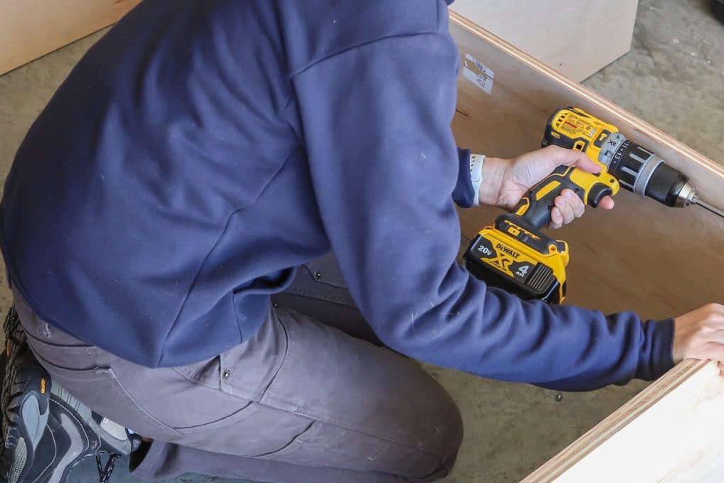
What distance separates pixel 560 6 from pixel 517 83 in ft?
1.85

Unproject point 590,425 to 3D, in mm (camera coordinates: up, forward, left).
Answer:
(-296, 2036, -368)

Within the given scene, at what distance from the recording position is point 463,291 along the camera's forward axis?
1405 mm

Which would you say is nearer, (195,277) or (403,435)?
(195,277)

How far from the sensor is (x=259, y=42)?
1.29 m

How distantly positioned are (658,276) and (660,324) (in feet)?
1.59

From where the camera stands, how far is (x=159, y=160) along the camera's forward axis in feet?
4.49

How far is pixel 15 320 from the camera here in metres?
1.82

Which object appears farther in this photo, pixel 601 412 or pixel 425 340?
pixel 601 412

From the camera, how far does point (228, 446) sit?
5.59 ft

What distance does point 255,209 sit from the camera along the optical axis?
142 cm

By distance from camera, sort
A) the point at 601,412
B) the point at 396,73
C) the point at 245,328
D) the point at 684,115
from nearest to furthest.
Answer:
the point at 396,73, the point at 245,328, the point at 601,412, the point at 684,115

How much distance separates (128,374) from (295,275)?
319mm

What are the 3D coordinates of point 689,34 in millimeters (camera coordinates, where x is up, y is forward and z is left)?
(461, 2774, -731)

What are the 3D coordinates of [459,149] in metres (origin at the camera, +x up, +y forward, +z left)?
(0.15, 2.05, -0.16)

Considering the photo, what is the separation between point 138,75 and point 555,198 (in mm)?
677

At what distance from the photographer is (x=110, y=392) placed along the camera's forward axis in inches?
63.2

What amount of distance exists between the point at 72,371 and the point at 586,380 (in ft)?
2.13

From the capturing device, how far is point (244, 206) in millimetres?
1408

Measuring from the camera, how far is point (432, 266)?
136cm

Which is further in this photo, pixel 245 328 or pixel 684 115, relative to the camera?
pixel 684 115

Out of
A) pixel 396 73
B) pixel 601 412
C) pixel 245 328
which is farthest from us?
pixel 601 412

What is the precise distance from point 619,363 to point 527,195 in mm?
385
